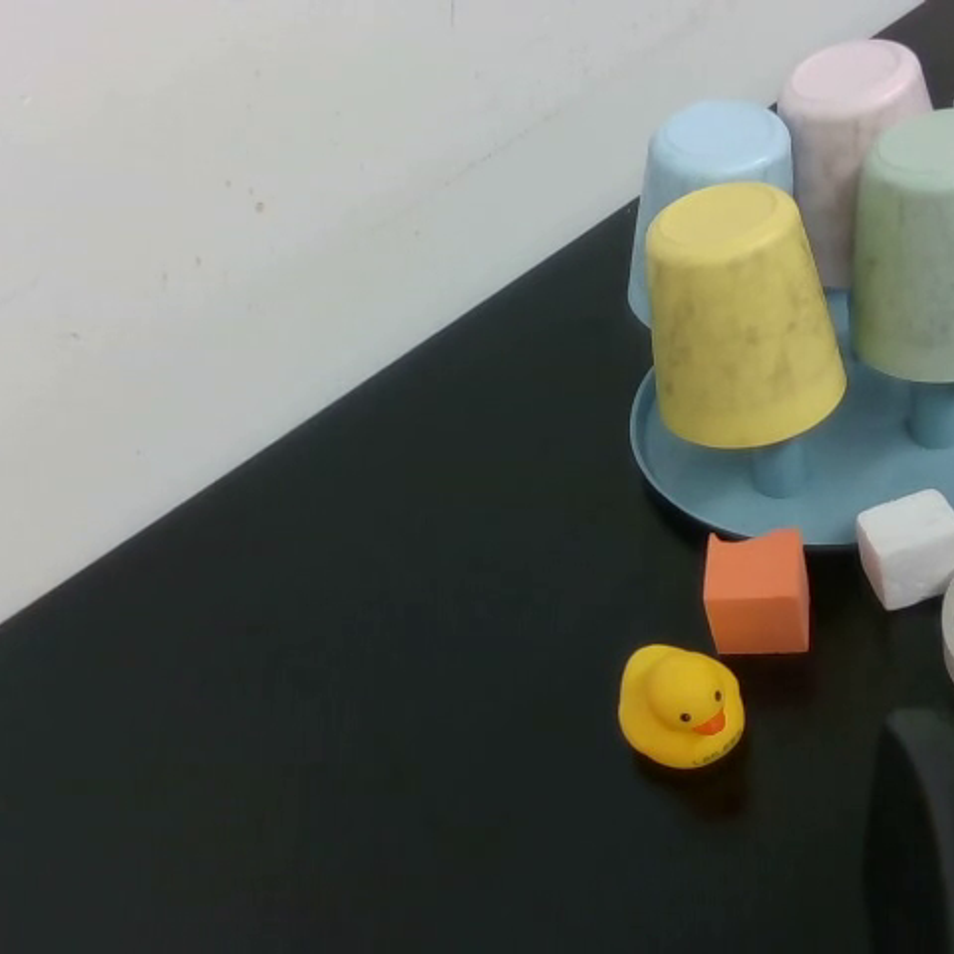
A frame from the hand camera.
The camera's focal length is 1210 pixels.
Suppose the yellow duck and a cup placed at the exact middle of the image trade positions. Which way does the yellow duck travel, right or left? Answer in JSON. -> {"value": "left"}
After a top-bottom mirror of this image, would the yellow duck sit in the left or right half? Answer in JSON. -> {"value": "right"}
